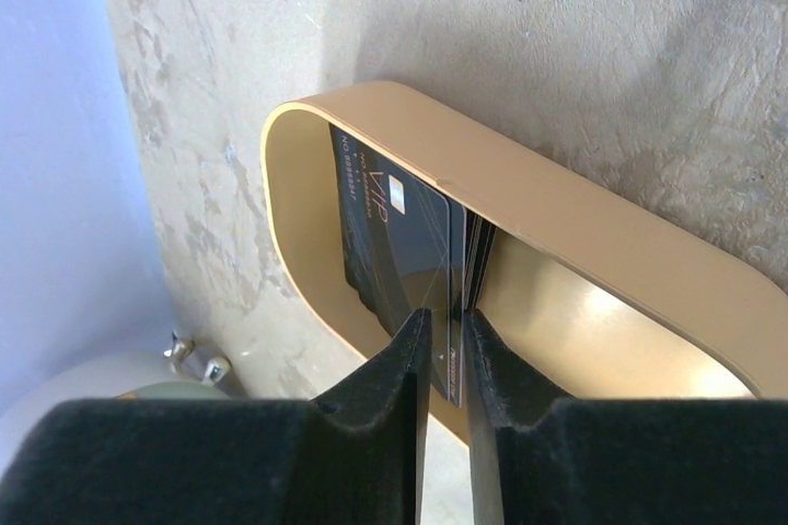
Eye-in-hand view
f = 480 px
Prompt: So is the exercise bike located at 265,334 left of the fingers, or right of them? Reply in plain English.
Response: There isn't an exercise bike in this view.

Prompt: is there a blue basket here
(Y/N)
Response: N

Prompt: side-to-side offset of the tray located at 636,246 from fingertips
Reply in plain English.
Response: About 1.8 inches to the right.

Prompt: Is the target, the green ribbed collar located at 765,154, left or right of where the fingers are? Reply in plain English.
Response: This photo doesn't show any green ribbed collar.

